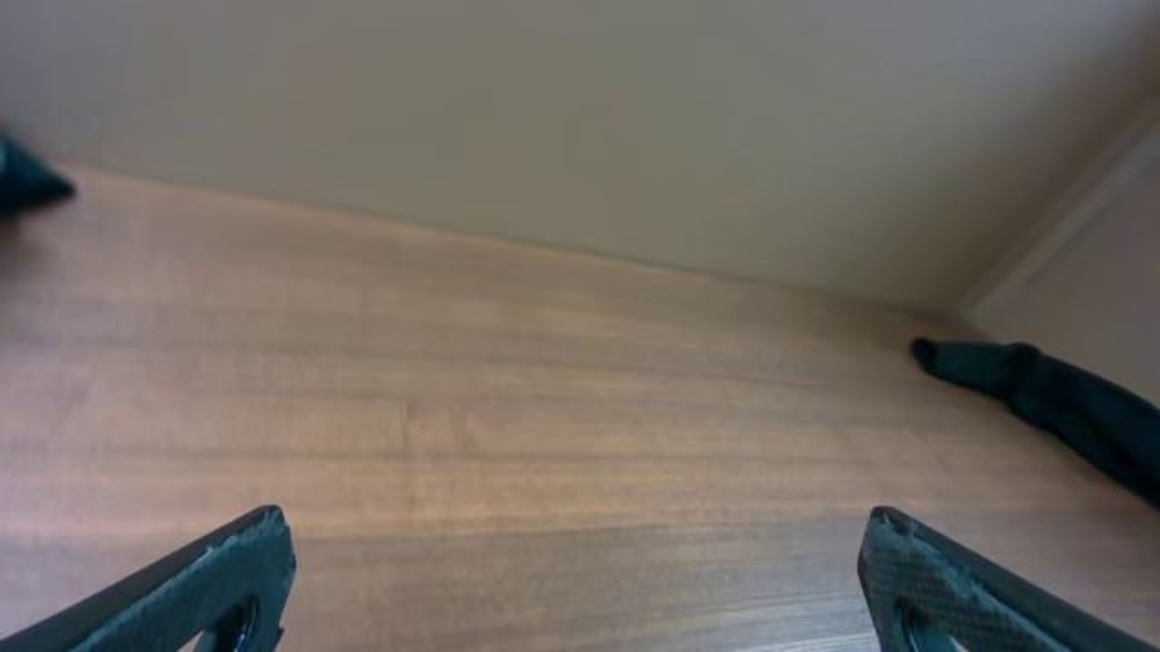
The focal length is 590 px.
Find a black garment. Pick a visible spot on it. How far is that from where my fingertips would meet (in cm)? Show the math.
Where the fingertips would meet: at (574, 535), depth ≈ 9.5 cm
Black garment: at (1106, 422), depth ≈ 63.6 cm
Ahead = object depth − fingertip depth = 63.6 − 9.5 = 54.1 cm
Right of the fingertips ≈ 57.6 cm
Down from the fingertips ≈ 7.1 cm
Distance = √(ahead² + right² + down²) = √(54.1² + 57.6² + 7.1²) = 79.3 cm
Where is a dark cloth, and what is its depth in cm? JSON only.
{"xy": [33, 187], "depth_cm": 42.2}
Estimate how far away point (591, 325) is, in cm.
54.5
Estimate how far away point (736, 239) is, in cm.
74.6
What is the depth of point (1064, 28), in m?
0.70
